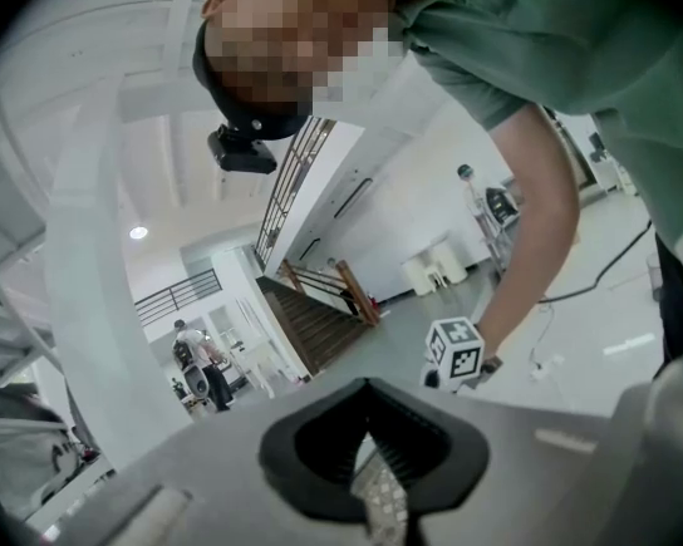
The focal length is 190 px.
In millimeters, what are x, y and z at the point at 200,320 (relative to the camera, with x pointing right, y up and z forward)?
(-4492, -1431, 5150)

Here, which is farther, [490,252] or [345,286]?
[345,286]

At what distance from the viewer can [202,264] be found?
6.692 m

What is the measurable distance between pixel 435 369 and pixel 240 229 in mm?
8231

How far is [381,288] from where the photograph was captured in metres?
5.236

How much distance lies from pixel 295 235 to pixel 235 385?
411.2 cm

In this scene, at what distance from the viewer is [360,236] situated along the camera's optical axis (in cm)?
502.1

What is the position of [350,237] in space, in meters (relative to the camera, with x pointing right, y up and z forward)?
(0.259, 0.990, 5.246)

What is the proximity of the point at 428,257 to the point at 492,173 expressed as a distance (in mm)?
2029

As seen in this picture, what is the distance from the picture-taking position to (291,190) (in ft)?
14.427

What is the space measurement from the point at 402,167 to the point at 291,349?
395.4 cm

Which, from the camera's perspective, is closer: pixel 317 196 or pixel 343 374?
pixel 343 374

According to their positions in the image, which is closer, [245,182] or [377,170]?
[377,170]

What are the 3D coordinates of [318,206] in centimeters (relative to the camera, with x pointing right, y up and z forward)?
(-51.8, 146.9, 406.6)

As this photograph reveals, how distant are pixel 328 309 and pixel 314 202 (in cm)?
230.4

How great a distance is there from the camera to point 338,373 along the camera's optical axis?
2.309 metres

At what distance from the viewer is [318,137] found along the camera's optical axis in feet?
11.208

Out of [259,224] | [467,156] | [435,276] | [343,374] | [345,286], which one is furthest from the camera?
[259,224]

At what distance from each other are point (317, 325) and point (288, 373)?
4.175ft

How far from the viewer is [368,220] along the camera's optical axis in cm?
466.9

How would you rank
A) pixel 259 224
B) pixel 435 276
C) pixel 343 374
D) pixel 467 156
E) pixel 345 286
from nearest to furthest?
pixel 343 374
pixel 467 156
pixel 435 276
pixel 345 286
pixel 259 224

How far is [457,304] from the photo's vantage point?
2.428m

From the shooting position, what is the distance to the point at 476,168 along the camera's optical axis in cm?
265.3
